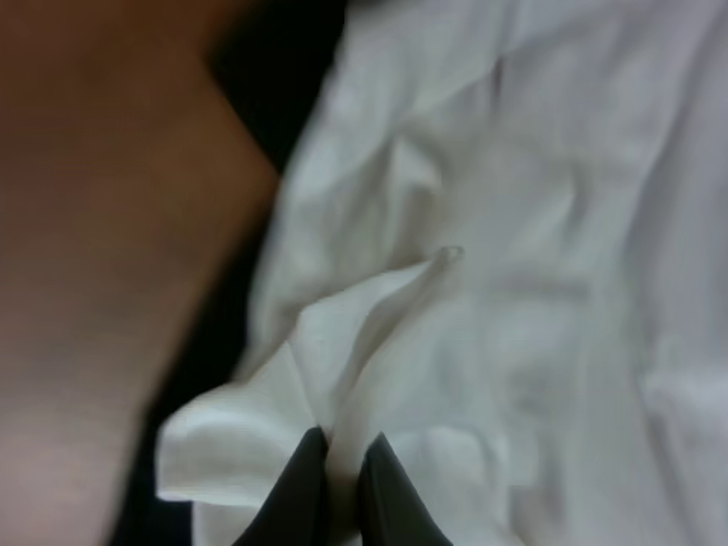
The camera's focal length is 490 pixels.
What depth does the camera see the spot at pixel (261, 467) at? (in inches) Approximately 6.4 inches.
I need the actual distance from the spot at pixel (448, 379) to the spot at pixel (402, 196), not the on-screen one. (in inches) 2.4 inches
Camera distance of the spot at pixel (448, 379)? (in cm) I'd say 15.9 centimeters.
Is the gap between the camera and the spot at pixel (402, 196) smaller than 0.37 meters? yes
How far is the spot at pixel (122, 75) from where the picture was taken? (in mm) Depth: 163 millimeters.
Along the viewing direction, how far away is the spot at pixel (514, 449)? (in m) Looks like 0.165 meters.
